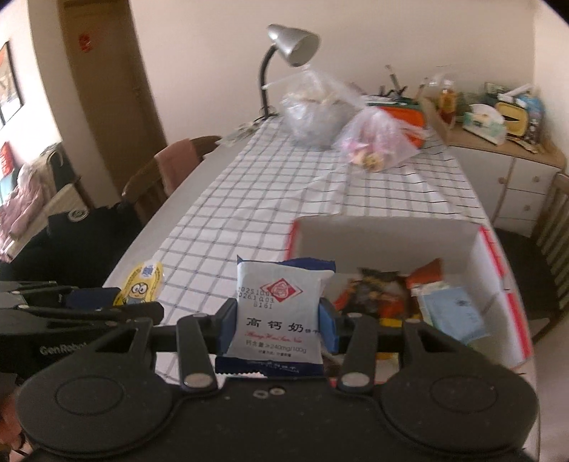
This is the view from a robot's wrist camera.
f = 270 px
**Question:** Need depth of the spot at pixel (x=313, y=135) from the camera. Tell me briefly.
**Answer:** 74.8 centimetres or so.

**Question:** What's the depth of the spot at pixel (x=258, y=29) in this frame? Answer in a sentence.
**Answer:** The camera is 85.7 centimetres from the spot at pixel (x=258, y=29).

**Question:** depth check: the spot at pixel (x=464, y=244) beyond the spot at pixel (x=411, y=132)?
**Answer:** nope

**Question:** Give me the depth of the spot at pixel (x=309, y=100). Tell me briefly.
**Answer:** 70.9 centimetres or so.

